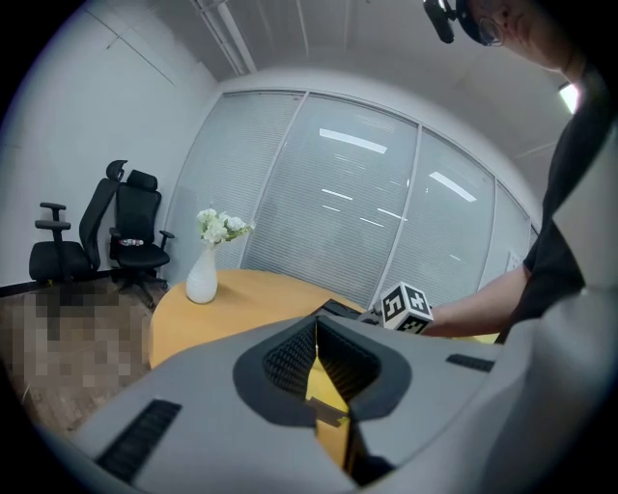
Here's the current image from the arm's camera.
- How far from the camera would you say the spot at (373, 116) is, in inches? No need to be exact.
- Around 39 in
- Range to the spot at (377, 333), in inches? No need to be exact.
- Around 3 in
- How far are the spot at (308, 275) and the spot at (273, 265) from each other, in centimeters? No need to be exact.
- Around 28 cm
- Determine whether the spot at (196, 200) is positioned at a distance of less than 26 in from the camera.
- Nope
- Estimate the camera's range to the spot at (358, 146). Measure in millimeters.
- Around 1017 mm
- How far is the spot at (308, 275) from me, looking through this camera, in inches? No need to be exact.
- Around 43 in
